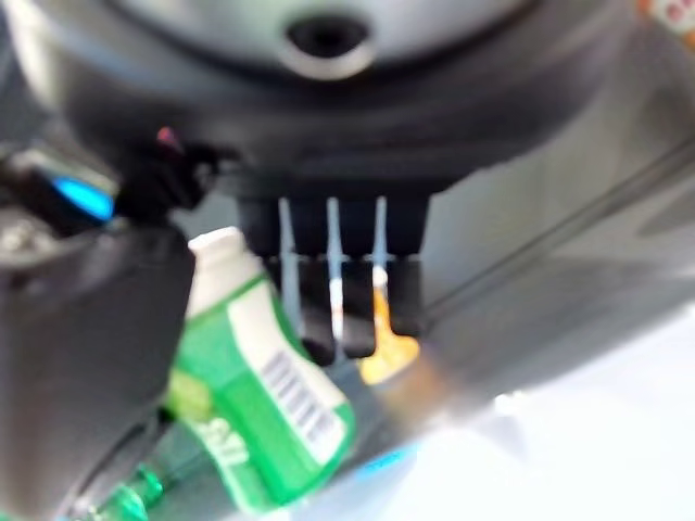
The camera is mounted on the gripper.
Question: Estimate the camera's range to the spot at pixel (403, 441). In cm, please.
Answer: 14.7 cm

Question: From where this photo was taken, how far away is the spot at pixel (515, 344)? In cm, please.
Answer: 17.6 cm

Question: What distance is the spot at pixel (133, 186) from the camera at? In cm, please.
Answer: 6.1 cm

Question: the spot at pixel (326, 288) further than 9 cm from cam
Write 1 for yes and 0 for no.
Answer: 1

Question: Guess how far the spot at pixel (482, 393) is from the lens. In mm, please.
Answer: 145 mm

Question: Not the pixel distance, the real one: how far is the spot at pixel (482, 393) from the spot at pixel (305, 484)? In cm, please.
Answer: 8.7 cm

